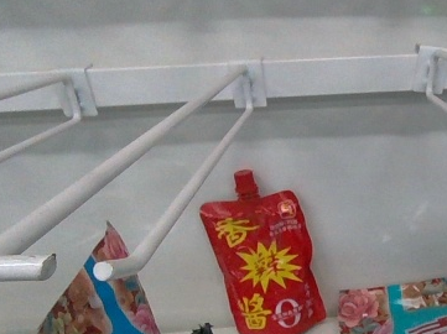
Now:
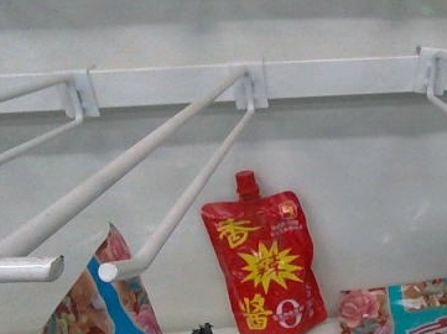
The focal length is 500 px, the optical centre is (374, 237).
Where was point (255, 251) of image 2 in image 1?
[254, 251]
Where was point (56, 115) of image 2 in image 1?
[54, 114]
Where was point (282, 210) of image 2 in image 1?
[281, 210]
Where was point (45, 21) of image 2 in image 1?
[42, 20]
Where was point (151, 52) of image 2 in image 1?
[149, 51]
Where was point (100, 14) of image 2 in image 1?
[98, 12]
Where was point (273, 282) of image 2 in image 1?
[271, 282]
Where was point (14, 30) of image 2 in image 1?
[11, 28]
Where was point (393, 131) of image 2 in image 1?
[392, 130]
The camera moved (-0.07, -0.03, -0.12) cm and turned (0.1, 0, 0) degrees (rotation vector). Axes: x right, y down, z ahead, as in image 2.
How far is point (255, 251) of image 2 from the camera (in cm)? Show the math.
Match in image 1: (254, 251)
Lens distortion: small
Without the rotation = (254, 251) rotated by (-0.1, 0, 0) degrees = (254, 252)
Disparity in x = 254 − 255 = -1 px, too small to triangulate
Depth ≈ 48.0 cm
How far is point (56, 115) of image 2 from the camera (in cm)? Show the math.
Match in image 1: (54, 114)
Lens distortion: small
Without the rotation = (54, 114) rotated by (-0.1, 0, 0) degrees = (54, 115)
Disparity in x = 54 − 56 = -2 px, too small to triangulate
Depth ≈ 40.6 cm
